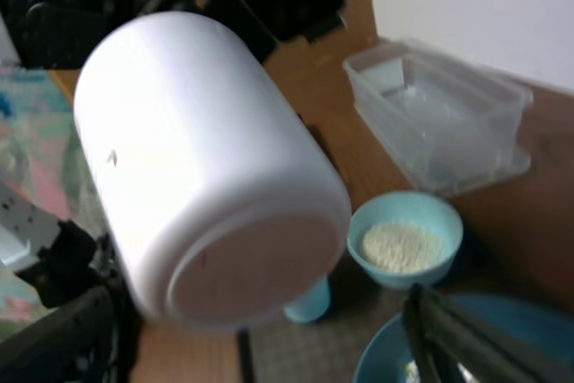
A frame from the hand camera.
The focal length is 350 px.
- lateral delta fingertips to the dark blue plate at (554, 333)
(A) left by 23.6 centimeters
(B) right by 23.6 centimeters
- B
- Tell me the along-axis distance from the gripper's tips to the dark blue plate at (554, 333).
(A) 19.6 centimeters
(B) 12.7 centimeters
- B
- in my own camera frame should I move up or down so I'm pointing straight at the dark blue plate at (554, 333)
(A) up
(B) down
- B
